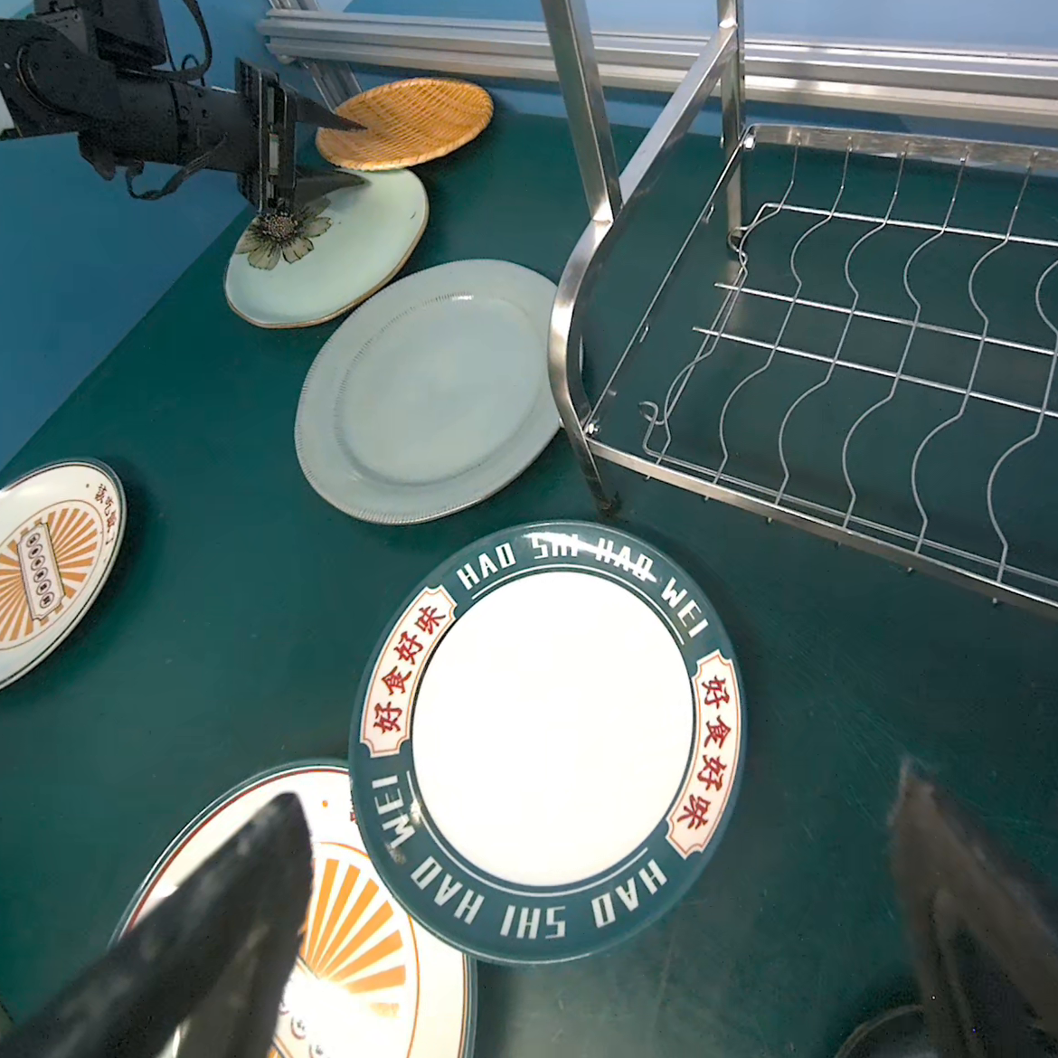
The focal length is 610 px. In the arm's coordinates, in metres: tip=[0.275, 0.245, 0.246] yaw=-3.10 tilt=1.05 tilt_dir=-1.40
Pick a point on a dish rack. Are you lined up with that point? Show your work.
Dish rack: at (976, 356)
Spot straight below the gripper: (681, 859)
Offset right in the picture ≈ 0.202 m
Offset up in the picture ≈ 0.248 m
Picture right, in the arm's axes = (cos(yaw), sin(yaw)) = (cos(-3.10), sin(-3.10)) = (-0.999, -0.042)
Picture up, in the arm's axes = (-sin(yaw), cos(yaw)) = (0.042, -0.999)
Move = offset right * picture right + offset up * picture up = 0.202 * (-0.999, -0.042) + 0.248 * (0.042, -0.999) = (-0.191, -0.256) m
New position = tip + move = (0.275, 0.245) + (-0.191, -0.256) = (0.084, -0.011) m
Distance to move = sqrt((-0.191)^2 + (-0.256)^2) = 0.319 m
Lined up (within 0.02 m)? 0.319 >= 0.02, so no
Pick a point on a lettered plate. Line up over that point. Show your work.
Lettered plate: at (548, 718)
Spot straight below the gripper: (681, 859)
Offset right in the picture ≈ -0.066 m
Offset up in the picture ≈ 0.063 m
Picture right, in the arm's axes = (cos(yaw), sin(yaw)) = (cos(-3.10), sin(-3.10)) = (-0.999, -0.042)
Picture up, in the arm's axes = (-sin(yaw), cos(yaw)) = (0.042, -0.999)
Move = offset right * picture right + offset up * picture up = -0.066 * (-0.999, -0.042) + 0.063 * (0.042, -0.999) = (0.069, -0.060) m
New position = tip + move = (0.275, 0.245) + (0.069, -0.060) = (0.344, 0.185) m
Distance to move = sqrt(0.069^2 + (-0.060)^2) = 0.091 m
Lined up before moving (within 0.02 m)? 0.091 >= 0.02, so no
